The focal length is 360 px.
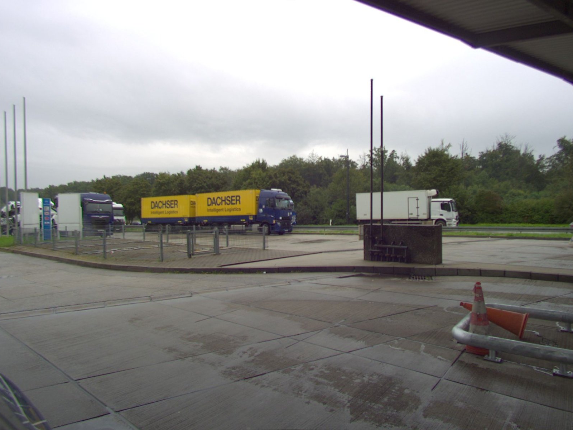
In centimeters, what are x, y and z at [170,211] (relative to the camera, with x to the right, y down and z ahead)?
(-1223, -40, 3801)

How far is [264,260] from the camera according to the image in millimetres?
11438

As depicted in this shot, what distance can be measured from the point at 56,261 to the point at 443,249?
13613 mm

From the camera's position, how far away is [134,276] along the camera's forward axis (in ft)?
32.1

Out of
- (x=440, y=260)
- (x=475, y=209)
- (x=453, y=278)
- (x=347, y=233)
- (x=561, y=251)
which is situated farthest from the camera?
(x=475, y=209)

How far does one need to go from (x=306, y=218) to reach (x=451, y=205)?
21268 millimetres

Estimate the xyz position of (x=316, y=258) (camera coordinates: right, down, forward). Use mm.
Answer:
(987, 1379, 11653)

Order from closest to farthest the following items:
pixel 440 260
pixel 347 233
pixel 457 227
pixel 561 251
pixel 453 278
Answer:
pixel 453 278 < pixel 440 260 < pixel 561 251 < pixel 347 233 < pixel 457 227

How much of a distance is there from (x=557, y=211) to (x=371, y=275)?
120ft

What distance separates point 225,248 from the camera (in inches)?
624

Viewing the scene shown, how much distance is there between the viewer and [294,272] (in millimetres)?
9524

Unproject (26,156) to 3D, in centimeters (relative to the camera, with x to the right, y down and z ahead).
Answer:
(-1838, -399, 2561)

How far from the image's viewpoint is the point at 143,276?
377 inches

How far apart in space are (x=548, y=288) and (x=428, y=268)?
2567mm

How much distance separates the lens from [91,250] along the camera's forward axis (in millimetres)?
15417

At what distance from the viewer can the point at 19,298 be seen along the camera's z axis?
7.07 meters

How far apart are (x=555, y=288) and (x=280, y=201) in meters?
26.8

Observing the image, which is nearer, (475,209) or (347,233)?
(347,233)

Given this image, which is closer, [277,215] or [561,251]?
[561,251]

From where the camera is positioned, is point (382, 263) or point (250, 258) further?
point (250, 258)

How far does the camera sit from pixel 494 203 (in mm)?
39579

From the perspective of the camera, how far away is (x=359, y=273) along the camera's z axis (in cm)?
928

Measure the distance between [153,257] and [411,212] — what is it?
29028 mm
